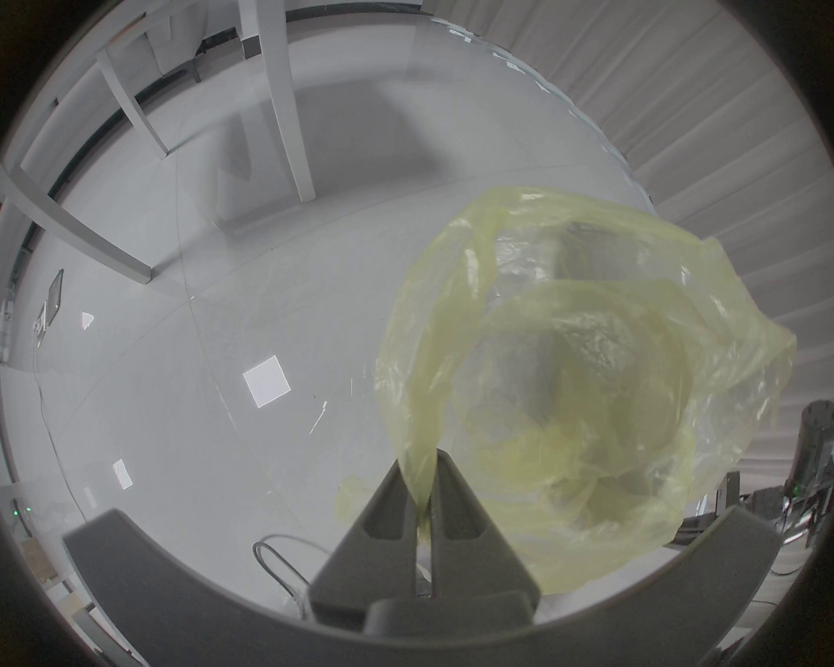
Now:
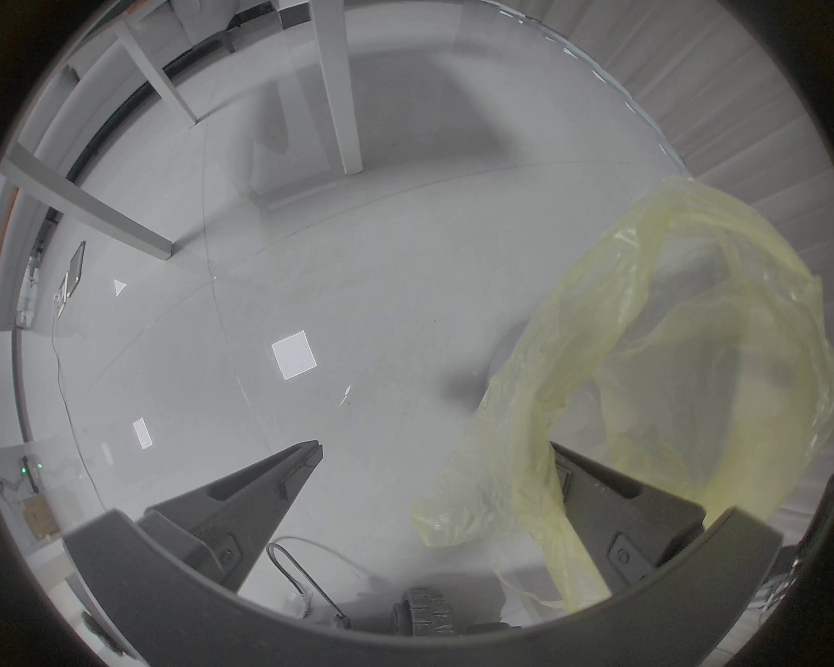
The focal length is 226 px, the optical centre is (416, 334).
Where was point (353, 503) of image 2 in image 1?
[328, 493]
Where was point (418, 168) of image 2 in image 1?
[362, 192]
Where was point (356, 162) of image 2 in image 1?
[309, 190]
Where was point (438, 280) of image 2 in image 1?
[383, 285]
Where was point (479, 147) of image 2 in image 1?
[416, 168]
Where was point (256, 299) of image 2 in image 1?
[229, 314]
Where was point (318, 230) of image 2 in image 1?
[280, 251]
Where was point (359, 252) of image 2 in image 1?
[315, 267]
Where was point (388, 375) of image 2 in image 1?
[347, 369]
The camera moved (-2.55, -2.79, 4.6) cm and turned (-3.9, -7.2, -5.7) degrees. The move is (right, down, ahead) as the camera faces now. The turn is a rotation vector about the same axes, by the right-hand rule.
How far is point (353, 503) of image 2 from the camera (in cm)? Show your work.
In image 1: (328, 493)
Lens distortion: too large to triangulate
Depth by eye: about 24.0 cm
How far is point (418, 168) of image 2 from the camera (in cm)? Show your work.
In image 1: (362, 192)
Lens distortion: too large to triangulate
Depth by eye: about 27.9 cm
